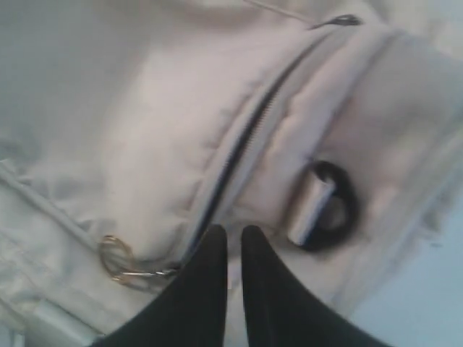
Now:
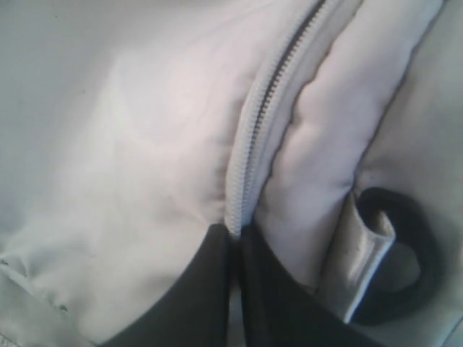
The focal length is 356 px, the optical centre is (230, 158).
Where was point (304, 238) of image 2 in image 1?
[277, 186]
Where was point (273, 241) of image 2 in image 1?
[259, 183]
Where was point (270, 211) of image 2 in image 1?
[262, 165]
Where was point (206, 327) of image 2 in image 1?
on the gripper
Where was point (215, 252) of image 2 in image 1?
on the gripper
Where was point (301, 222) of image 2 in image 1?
[278, 175]
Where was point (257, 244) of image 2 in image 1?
on the gripper
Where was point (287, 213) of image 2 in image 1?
[271, 168]
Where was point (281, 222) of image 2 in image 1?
[266, 173]
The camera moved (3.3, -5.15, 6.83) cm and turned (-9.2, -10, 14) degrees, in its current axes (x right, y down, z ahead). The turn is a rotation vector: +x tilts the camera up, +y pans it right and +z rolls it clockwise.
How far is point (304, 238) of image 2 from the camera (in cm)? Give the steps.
In image 1: (277, 186)
Lens distortion: small
Without the rotation = (277, 186) rotated by (9.2, 10, -14) degrees = (341, 109)
Disparity in y = 109 − 238 = -129 px
Pixels from centre = 109 − 158 = -49 px
Depth = (focal length × move down − pixels from centre × move ahead) / disparity = (356 × (-5.15) − (-49) × 6.83) / (-129) = (-1833.4 − (-334.67)) / (-129) = -1498.73 / (-129) = 11.6 cm
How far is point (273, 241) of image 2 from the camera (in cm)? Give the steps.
In image 1: (259, 183)
Lens distortion: small
Without the rotation = (259, 183) rotated by (9.2, 10, -14) degrees = (321, 110)
Disparity in y = 110 − 241 = -131 px
Pixels from centre = 110 − 158 = -48 px
Depth = (focal length × move down − pixels from centre × move ahead) / disparity = (356 × (-5.15) − (-48) × 6.83) / (-131) = (-1833.4 − (-327.84)) / (-131) = -1505.56 / (-131) = 11.5 cm
